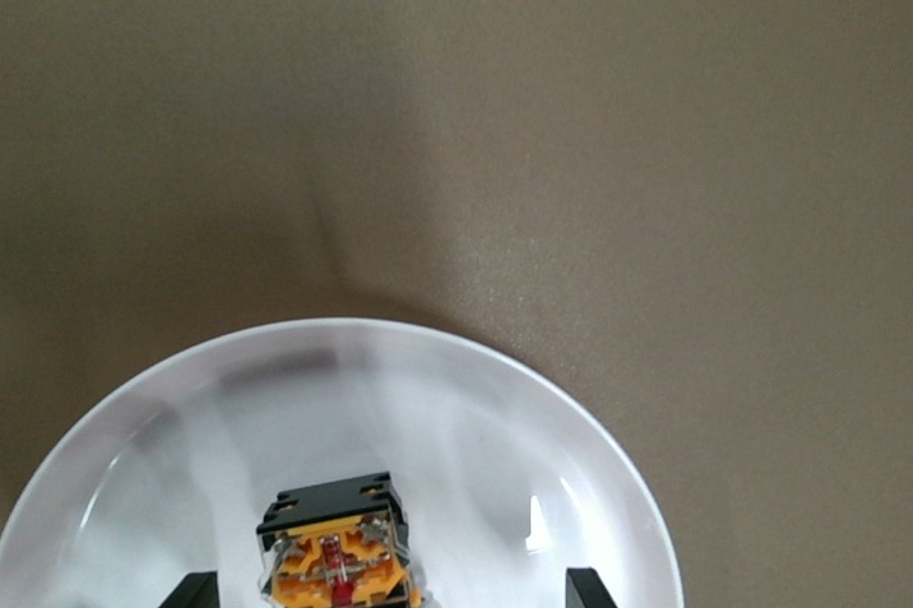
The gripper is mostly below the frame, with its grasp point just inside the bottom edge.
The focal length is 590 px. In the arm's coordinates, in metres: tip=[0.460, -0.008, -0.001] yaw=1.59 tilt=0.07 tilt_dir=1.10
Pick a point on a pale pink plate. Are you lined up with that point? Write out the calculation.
Pale pink plate: at (126, 499)
Going straight down, the gripper lands at: (392, 579)
Gap right in the picture ≈ -0.073 m
Gap up in the picture ≈ 0.024 m
Picture right, in the arm's axes = (cos(yaw), sin(yaw)) = (cos(1.59), sin(1.59)) = (-0.019, 1.000)
Picture up, in the arm's axes = (-sin(yaw), cos(yaw)) = (-1.000, -0.019)
Move = gap right · picture right + gap up · picture up = -0.073 · (-0.019, 1.000) + 0.024 · (-1.000, -0.019) = (-0.023, -0.073) m
Target = tip + move = (0.460, -0.008) + (-0.023, -0.073) = (0.437, -0.081) m
Length of the move = √((-0.023)² + (-0.073)²) = 0.077 m
Lined up (within 0.02 m)? 0.077 ≥ 0.02, so no
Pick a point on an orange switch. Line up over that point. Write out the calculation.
Orange switch: at (338, 584)
Going straight down, the gripper lands at: (392, 579)
Gap right in the picture ≈ -0.013 m
Gap up in the picture ≈ 0.010 m
Picture right, in the arm's axes = (cos(yaw), sin(yaw)) = (cos(1.59), sin(1.59)) = (-0.019, 1.000)
Picture up, in the arm's axes = (-sin(yaw), cos(yaw)) = (-1.000, -0.019)
Move = gap right · picture right + gap up · picture up = -0.013 · (-0.019, 1.000) + 0.010 · (-1.000, -0.019) = (-0.010, -0.013) m
Target = tip + move = (0.460, -0.008) + (-0.010, -0.013) = (0.450, -0.021) m
Length of the move = √((-0.010)² + (-0.013)²) = 0.016 m
Lined up already (within 0.02 m)? 0.016 < 0.02, so yes
